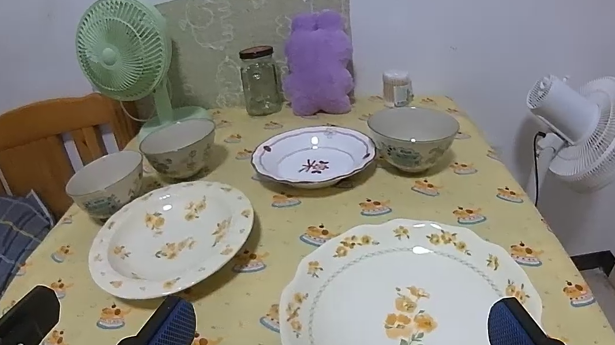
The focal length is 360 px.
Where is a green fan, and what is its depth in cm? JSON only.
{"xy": [123, 42], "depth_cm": 49.3}
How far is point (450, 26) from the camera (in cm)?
70.7
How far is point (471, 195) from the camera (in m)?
0.446
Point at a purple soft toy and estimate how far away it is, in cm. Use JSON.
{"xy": [318, 47], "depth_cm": 65.3}
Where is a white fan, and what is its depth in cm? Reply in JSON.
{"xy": [594, 125], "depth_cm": 61.3}
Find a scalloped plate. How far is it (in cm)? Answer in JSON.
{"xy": [177, 234], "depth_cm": 40.3}
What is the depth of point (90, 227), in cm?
43.2
